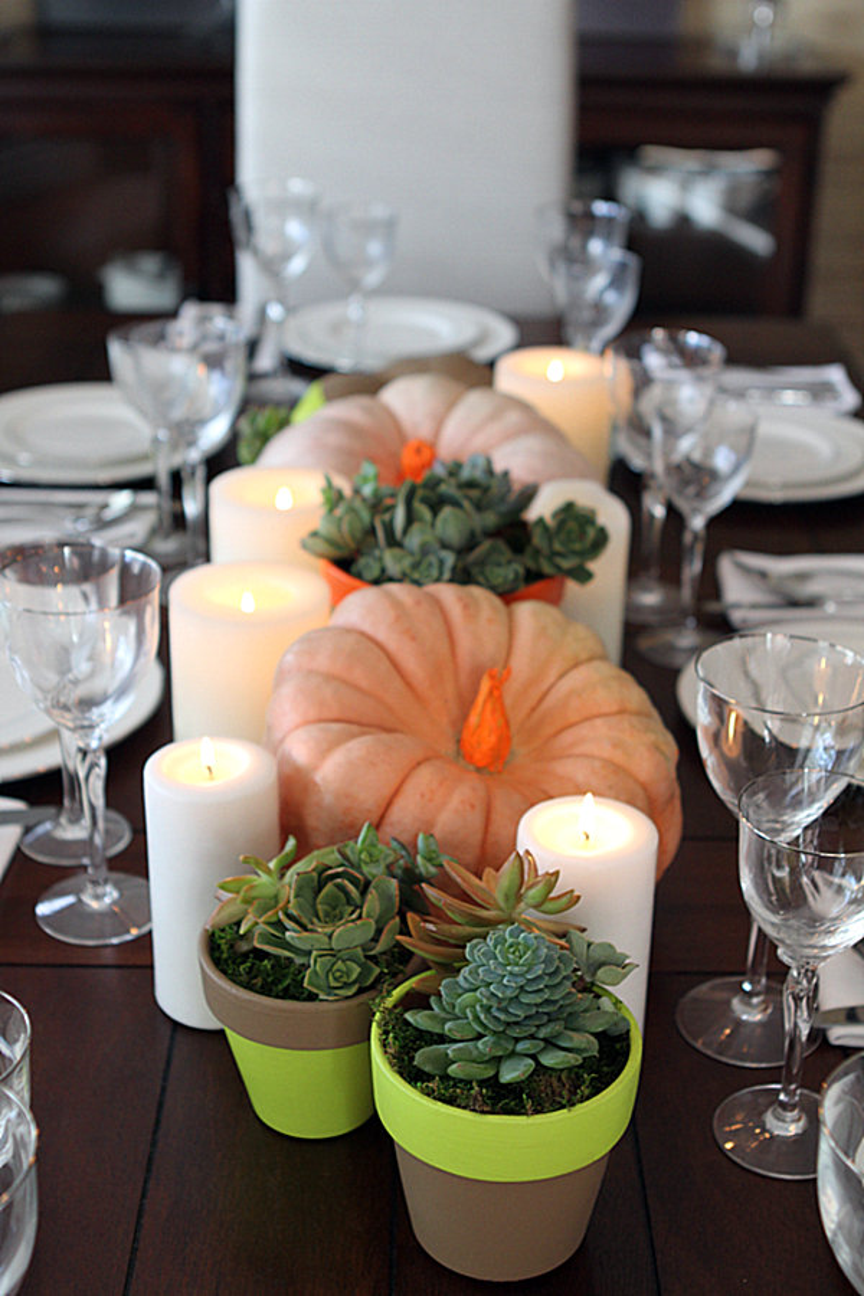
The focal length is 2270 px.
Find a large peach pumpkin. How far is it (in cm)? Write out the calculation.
Pixel: (419, 712)
Endpoints: (270, 709), (673, 740)
Size in pixels = sqrt((673 - 270)**2 + (740 - 709)**2) = 404 px
Physical size ~ 23.6 cm
Depth = focal length * physical size / size in pixels = 2270 * 23.6 / 404 = 132.6 cm
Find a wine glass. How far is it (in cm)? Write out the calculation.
Pixel: (638, 403)
Endpoints: (641, 622), (667, 329)
Size in pixels = sqrt((667 - 641)**2 + (622 - 329)**2) = 294 px
Physical size ~ 22.8 cm
Depth = focal length * physical size / size in pixels = 2270 * 22.8 / 294 = 176.0 cm
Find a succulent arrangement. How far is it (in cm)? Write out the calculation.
Pixel: (452, 530)
Endpoints: (320, 522), (605, 542)
Size in pixels = sqrt((605 - 320)**2 + (542 - 522)**2) = 286 px
Physical size ~ 18.5 cm
Depth = focal length * physical size / size in pixels = 2270 * 18.5 / 286 = 146.8 cm
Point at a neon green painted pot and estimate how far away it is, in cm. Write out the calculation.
Pixel: (501, 1171)
Endpoints: (401, 1165), (602, 1177)
Size in pixels = sqrt((602 - 401)**2 + (1177 - 1165)**2) = 201 px
Physical size ~ 9.6 cm
Depth = focal length * physical size / size in pixels = 2270 * 9.6 / 201 = 108.4 cm
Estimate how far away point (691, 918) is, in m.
1.341
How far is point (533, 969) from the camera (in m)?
1.064
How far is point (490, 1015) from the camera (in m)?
1.071
